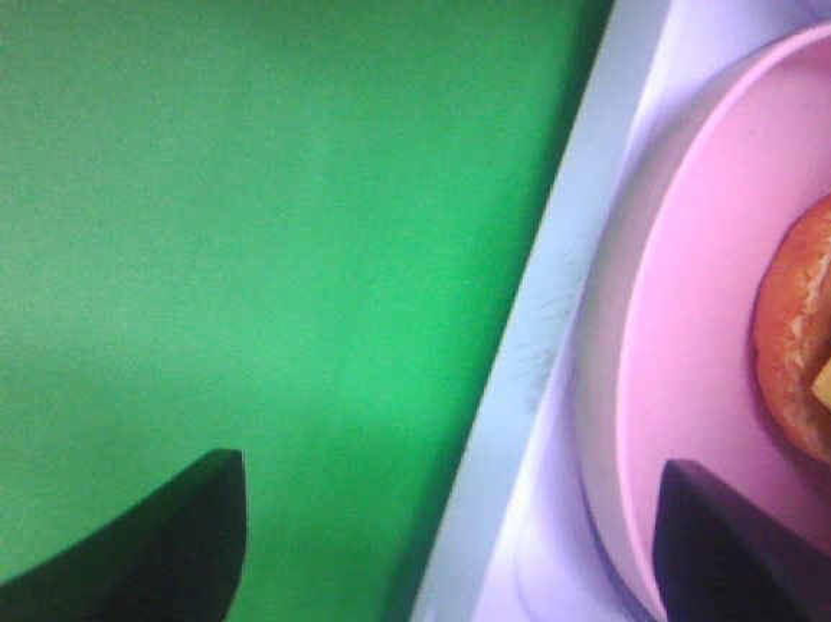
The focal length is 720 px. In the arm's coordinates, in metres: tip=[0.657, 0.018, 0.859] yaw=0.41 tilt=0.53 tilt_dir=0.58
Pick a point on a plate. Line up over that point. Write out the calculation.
Plate: pixel (817, 114)
Where the gripper would land: (264, 334)
Offset right in the picture ≈ 0.171 m
Offset up in the picture ≈ 0.065 m
Picture right, in the arm's axes = (cos(yaw), sin(yaw)) = (cos(0.41), sin(0.41)) = (0.917, 0.399)
Picture up, in the arm's axes = (-sin(yaw), cos(yaw)) = (-0.399, 0.917)
Move = offset right × picture right + offset up × picture up = 0.171 × (0.917, 0.399) + 0.065 × (-0.399, 0.917) = (0.131, 0.128) m
Target = tip + move = (0.657, 0.018) + (0.131, 0.128) = (0.788, 0.146) m
Length of the move = √(0.131² + 0.128²) = 0.183 m
Lined up already (within 0.02 m)? 0.183 ≥ 0.02, so no
